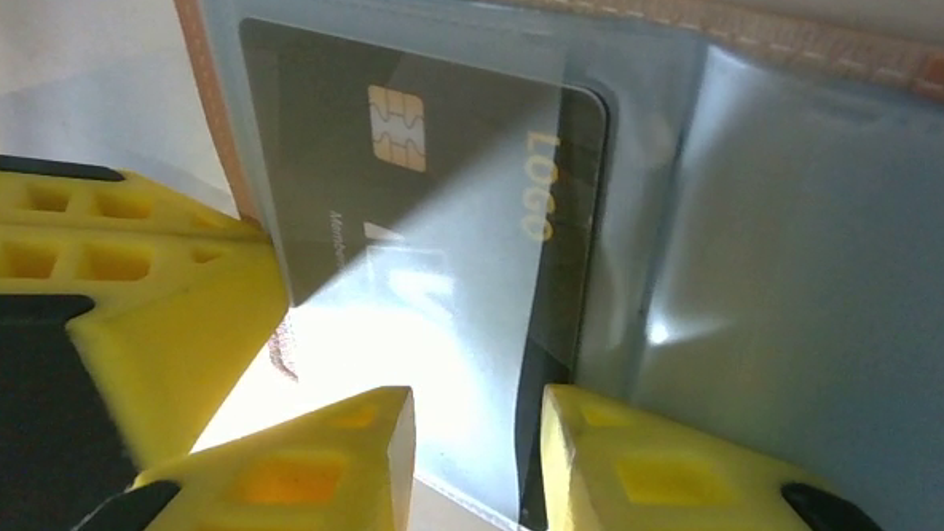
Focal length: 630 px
Q: Can you tell me the distance from the gripper's fingers to the black white-marked credit card? Report lengths in centimetres. Leave out the unit.
A: 3.7
